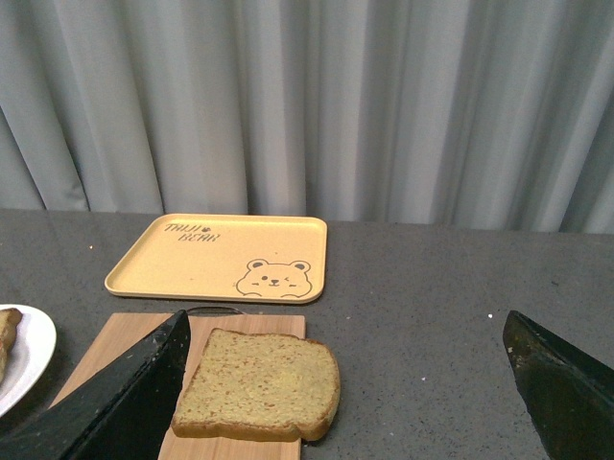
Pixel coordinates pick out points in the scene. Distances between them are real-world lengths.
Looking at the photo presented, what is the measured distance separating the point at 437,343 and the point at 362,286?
13.5cm

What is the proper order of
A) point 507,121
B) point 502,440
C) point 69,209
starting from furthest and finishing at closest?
point 69,209 > point 507,121 > point 502,440

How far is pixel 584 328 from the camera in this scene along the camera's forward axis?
475 millimetres

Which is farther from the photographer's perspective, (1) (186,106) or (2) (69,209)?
(2) (69,209)

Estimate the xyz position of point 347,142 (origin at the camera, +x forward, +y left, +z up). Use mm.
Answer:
(662, -70, 160)

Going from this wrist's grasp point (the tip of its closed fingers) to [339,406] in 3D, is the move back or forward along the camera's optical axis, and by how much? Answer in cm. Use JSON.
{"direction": "forward", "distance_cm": 27.8}

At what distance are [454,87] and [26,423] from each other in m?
0.68

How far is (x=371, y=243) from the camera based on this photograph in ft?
2.14

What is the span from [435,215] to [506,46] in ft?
0.95

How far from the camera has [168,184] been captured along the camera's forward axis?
0.72 metres

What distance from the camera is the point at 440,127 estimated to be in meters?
0.62

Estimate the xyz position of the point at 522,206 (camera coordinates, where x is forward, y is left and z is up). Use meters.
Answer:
(0.703, -0.398, 0.052)

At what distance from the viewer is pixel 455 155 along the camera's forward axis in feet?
2.18

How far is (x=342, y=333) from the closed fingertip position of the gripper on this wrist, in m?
0.38

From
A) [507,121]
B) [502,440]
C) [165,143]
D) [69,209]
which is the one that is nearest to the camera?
[502,440]

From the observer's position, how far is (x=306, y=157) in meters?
0.70

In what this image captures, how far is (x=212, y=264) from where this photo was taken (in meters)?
0.59

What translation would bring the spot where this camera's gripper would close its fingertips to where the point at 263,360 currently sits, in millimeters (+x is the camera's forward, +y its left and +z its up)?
(287, 53, -106)

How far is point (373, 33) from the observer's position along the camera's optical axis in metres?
0.57

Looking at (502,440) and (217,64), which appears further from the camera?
(217,64)

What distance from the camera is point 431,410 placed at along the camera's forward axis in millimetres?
375

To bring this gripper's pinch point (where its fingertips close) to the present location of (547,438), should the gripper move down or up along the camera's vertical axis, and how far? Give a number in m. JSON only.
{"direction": "down", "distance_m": 0.023}

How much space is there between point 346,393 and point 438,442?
96mm

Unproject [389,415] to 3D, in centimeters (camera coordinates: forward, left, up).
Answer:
(37.1, -7.9, -17.7)

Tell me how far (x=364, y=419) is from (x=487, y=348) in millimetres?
180

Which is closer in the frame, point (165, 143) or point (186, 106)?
point (186, 106)

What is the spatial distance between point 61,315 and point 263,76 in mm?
454
